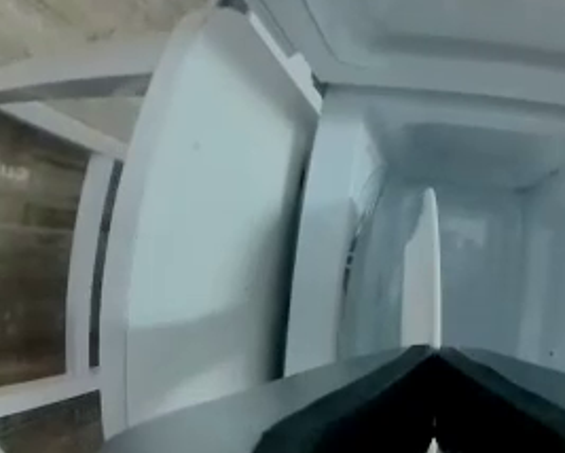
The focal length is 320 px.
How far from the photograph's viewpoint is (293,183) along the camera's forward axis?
0.710 ft

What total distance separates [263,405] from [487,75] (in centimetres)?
16.4

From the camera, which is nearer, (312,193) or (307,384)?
(307,384)

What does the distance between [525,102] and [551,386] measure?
0.154 m

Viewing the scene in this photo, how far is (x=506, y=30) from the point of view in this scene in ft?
0.338

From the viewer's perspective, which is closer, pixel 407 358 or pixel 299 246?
pixel 407 358

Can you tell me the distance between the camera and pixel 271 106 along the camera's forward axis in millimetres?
190

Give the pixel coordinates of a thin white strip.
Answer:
(420, 267)

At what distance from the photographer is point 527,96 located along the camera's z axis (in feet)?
0.402

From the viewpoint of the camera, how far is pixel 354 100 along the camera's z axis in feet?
0.621

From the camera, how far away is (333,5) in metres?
0.125

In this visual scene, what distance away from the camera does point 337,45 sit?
0.477ft

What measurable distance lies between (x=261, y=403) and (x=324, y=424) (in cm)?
2.0

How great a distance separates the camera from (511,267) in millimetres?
327

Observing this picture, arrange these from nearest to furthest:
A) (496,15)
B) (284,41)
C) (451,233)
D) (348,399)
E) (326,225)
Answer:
1. (348,399)
2. (496,15)
3. (284,41)
4. (326,225)
5. (451,233)

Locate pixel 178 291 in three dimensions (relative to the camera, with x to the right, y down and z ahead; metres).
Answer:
(-0.048, 0.029, 0.159)

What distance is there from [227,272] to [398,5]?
15.8 centimetres

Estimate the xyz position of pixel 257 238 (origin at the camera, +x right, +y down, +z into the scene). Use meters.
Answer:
(-0.015, 0.007, 0.197)
